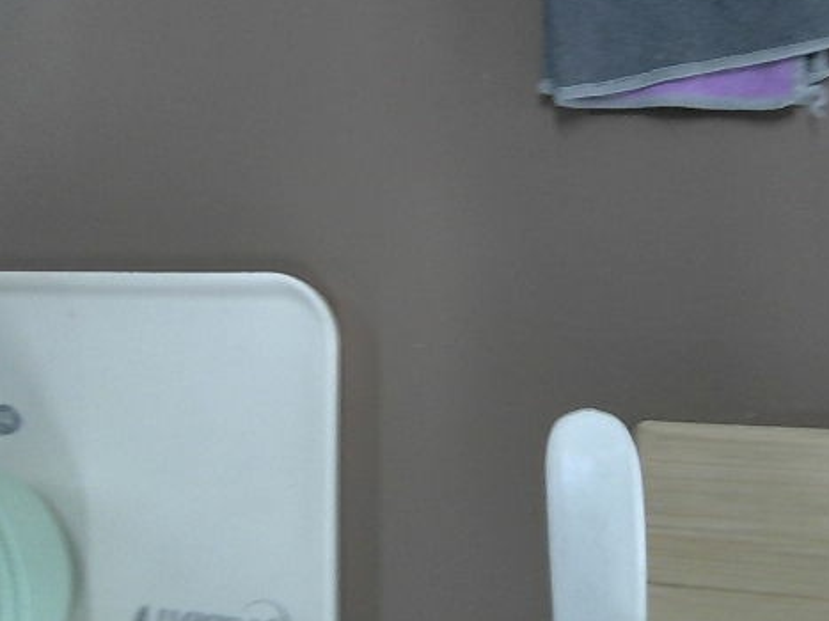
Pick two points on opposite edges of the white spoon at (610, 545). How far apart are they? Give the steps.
Real size ≈ 1.7 cm
Opposite edges: (549, 549), (645, 544)
Size in the image = √((645 - 549)² + (549 - 544)²) = 96 px
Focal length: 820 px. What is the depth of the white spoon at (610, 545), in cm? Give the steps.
Distance = focal length × real size / size in the image = 820 × 1.7 / 96 = 14.5 cm
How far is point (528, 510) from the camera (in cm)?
36.6
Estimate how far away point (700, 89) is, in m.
0.352
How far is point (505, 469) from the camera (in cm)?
37.0
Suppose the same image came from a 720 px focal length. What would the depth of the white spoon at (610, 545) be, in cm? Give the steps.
Distance = focal length × real size / size in the image = 720 × 1.7 / 96 = 12.8 cm
